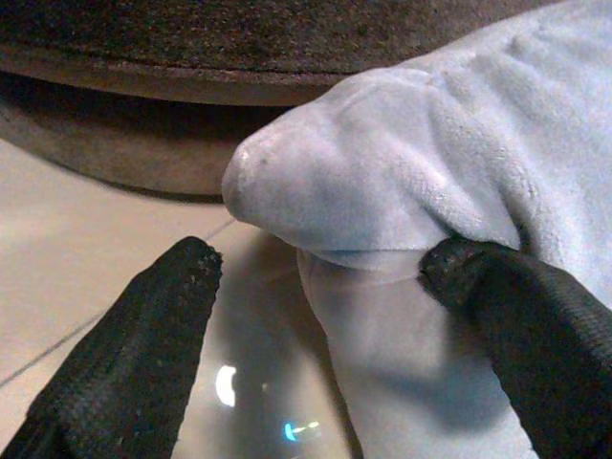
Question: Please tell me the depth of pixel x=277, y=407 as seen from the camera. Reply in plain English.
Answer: In this image, the depth of pixel x=277, y=407 is roughly 32.3 cm.

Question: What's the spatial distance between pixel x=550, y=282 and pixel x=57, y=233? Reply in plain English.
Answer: The 3D distance between pixel x=550, y=282 and pixel x=57, y=233 comes to 37.5 cm.

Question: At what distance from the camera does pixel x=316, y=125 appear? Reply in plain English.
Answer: Pixel x=316, y=125 sits 9.9 cm from the camera.

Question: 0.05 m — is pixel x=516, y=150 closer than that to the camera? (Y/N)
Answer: N

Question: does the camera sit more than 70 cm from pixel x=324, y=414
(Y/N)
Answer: N

